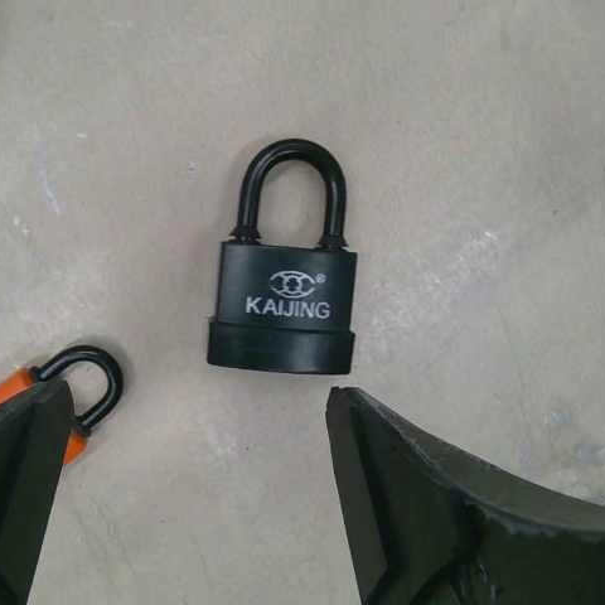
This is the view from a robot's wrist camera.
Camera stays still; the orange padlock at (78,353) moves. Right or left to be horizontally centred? right
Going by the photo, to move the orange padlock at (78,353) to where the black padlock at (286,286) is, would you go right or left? right
